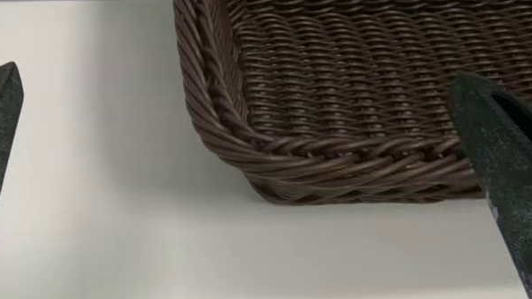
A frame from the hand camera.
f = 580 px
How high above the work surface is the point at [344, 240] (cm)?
About 0.0 centimeters
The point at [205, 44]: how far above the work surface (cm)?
About 10.0 centimeters
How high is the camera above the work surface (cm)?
About 27.2 centimeters
